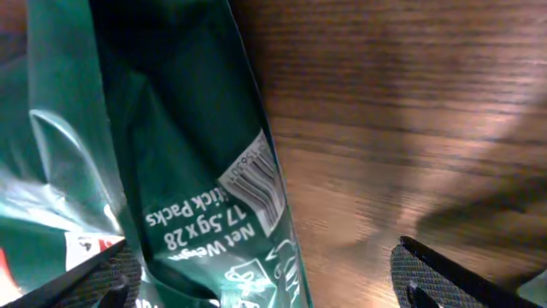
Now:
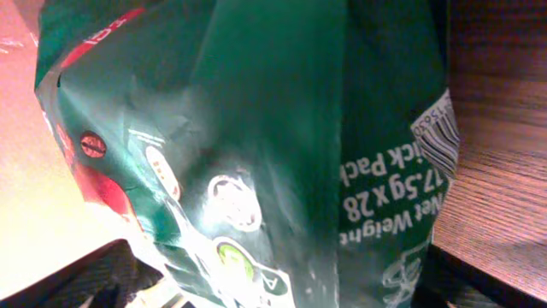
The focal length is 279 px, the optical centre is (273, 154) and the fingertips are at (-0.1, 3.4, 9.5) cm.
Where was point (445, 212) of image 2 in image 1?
[302, 226]
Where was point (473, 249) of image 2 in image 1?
[327, 253]
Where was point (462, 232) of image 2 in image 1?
[318, 241]
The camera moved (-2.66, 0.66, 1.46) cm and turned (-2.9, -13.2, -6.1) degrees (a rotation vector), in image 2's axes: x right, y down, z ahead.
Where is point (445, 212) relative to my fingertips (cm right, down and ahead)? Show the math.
Same point in image 1: (302, 226)
Lens distortion: small
Corrected for the turn = (302, 226) rotated by (2.9, 13.2, 6.1) degrees = (361, 220)
Parallax in x = 361 - 445 = -84 px
Pixels from centre = 361 - 273 = 88 px
Depth = (focal length * move right - pixels from centre * move ahead) / parallax = (279 * (-2.66) - 88 * 1.46) / (-84) = (-742.14 - 128.48) / (-84) = -870.62 / (-84) = 10.4 cm
Right of the camera = (x - centre x) * depth / focal length = (445 - 273) * 10.4 / 279 = 6.4 cm
Down from the camera = (y - centre y) * depth / focal length = (212 - 154) * 10.4 / 279 = 2.2 cm
Offset = (right, down, depth) - fingertips = (6.4, 2.2, 10.4) - (-0.1, 3.4, 9.5) = (6.5, -1.2, 0.9) cm
Between the fingers? no
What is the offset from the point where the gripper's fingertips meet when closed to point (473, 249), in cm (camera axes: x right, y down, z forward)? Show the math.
Same point in image 1: (327, 253)
Lens distortion: small
Corrected for the turn = (327, 253) rotated by (2.9, 13.2, 6.1) degrees = (385, 253)
Parallax in x = 385 - 473 = -88 px
Pixels from centre = 385 - 273 = 112 px
Depth = (focal length * move right - pixels from centre * move ahead) / parallax = (279 * (-2.66) - 112 * 1.46) / (-88) = (-742.14 - 163.52) / (-88) = -905.66 / (-88) = 10.3 cm
Right of the camera = (x - centre x) * depth / focal length = (473 - 273) * 10.3 / 279 = 7.4 cm
Down from the camera = (y - centre y) * depth / focal length = (249 - 154) * 10.3 / 279 = 3.5 cm
Offset = (right, down, depth) - fingertips = (7.4, 3.5, 10.3) - (-0.1, 3.4, 9.5) = (7.5, 0.1, 0.8) cm
Between the fingers? no
